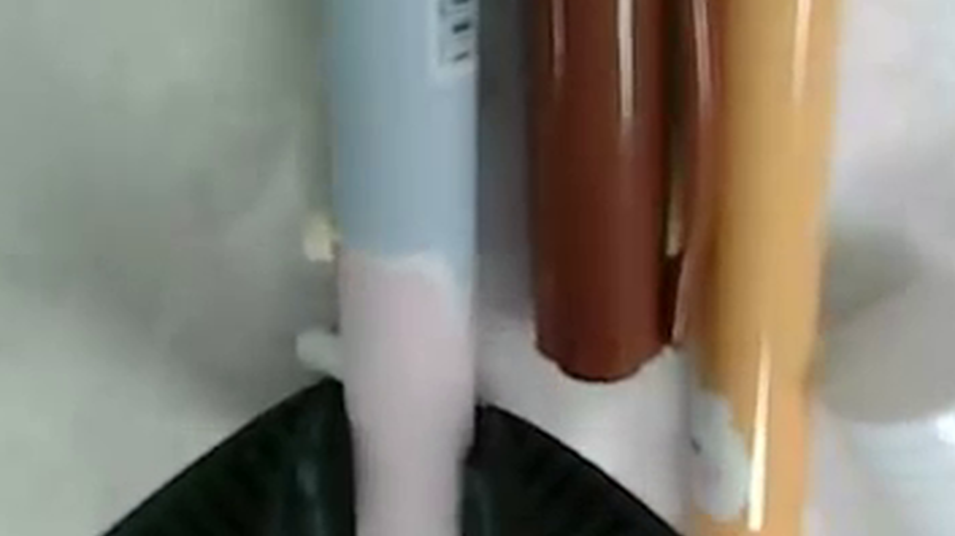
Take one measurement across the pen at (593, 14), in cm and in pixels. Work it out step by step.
True size ≈ 1.2 cm
Opposite edges: (529, 15), (665, 13)
Size in the image = √((665 − 529)² + (15 − 13)²) = 136 px
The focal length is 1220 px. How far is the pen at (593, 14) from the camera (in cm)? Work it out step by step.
Distance = focal length × true size ÷ size in the image = 1220 × 1.2 ÷ 136 = 10.8 cm
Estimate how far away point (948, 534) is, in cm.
11.6
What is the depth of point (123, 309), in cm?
12.1
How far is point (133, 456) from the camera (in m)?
0.127
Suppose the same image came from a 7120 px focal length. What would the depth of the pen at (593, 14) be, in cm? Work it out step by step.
Distance = focal length × true size ÷ size in the image = 7120 × 1.2 ÷ 136 = 62.8 cm
